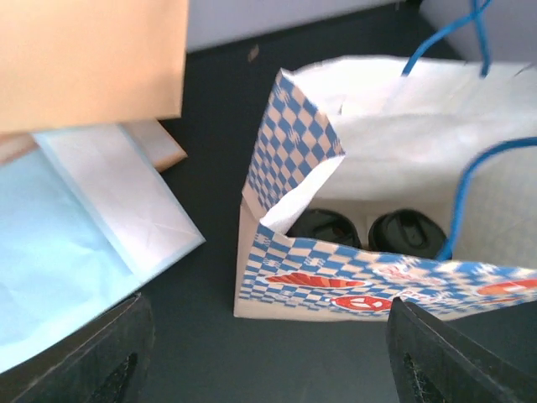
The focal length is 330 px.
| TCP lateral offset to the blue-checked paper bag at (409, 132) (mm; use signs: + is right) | 133 |
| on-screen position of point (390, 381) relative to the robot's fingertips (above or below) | below |
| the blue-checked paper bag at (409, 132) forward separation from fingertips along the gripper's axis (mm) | 252 |
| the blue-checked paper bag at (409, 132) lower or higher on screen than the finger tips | higher |
